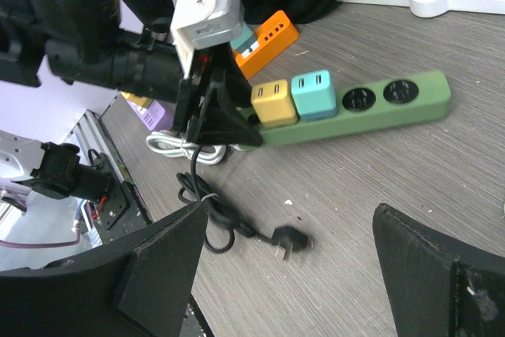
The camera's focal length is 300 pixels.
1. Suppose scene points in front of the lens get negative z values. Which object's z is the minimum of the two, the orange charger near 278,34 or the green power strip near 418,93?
the orange charger
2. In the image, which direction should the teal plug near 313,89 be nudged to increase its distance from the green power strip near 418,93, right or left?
left
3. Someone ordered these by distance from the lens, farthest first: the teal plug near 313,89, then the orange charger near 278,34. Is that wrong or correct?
wrong
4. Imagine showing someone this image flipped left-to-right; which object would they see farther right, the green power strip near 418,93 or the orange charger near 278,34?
the orange charger
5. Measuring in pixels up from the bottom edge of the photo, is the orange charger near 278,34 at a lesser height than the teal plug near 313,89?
no
